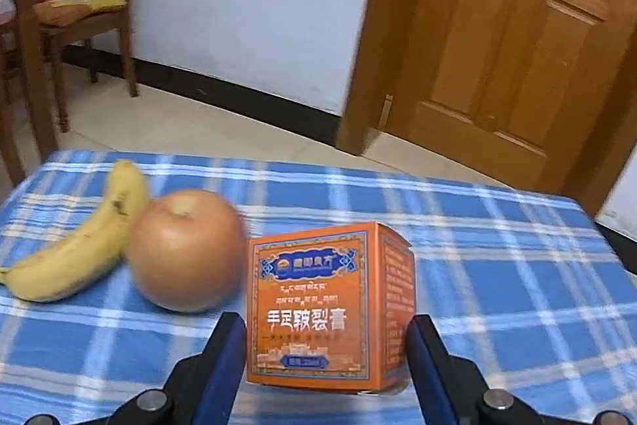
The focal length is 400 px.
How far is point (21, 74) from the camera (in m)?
0.884
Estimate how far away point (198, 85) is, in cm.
156.7
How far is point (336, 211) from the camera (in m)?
0.318
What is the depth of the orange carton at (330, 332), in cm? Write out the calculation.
Real span ~ 4.4 cm
Opposite edges: (330, 228), (331, 390)
Apparent span = sqrt((331 - 330)**2 + (390 - 228)**2) = 162 px
Depth = focal length * real span / apparent span = 400 * 4.4 / 162 = 10.9 cm
